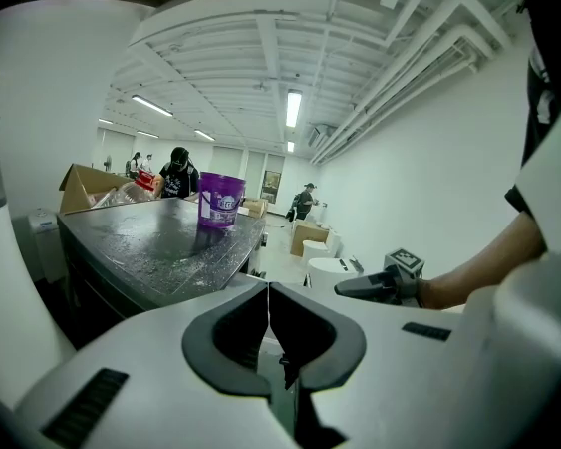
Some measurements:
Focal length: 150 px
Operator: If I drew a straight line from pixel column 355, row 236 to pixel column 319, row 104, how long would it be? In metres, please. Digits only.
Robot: 2.34
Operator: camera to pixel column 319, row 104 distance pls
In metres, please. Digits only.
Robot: 2.17
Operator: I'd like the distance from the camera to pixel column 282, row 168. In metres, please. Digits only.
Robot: 4.44
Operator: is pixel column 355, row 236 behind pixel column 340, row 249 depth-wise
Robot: no
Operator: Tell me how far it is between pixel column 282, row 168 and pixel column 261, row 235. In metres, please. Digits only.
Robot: 4.28
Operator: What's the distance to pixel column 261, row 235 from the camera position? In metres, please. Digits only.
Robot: 0.54
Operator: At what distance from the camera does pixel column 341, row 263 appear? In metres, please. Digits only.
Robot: 1.97
